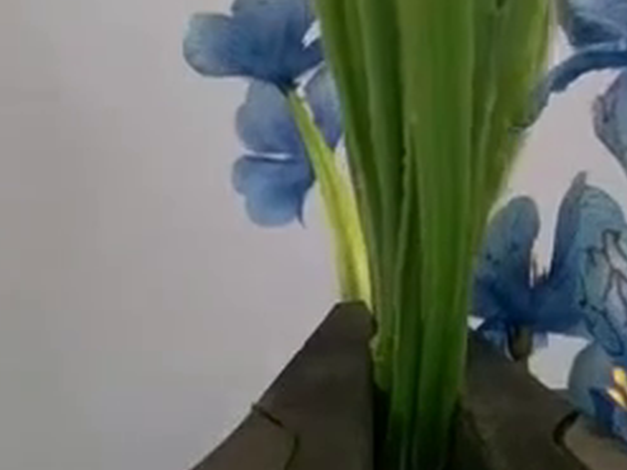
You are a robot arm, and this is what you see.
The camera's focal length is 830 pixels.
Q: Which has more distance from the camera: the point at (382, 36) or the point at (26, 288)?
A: The point at (26, 288)
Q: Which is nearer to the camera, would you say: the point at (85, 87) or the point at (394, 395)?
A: The point at (394, 395)
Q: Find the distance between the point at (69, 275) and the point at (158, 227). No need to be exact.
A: 2 inches
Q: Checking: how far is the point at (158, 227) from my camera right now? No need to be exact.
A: 15 inches
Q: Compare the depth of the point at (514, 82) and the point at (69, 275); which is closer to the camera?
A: The point at (514, 82)
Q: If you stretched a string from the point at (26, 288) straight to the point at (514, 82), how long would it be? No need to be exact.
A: 12 inches
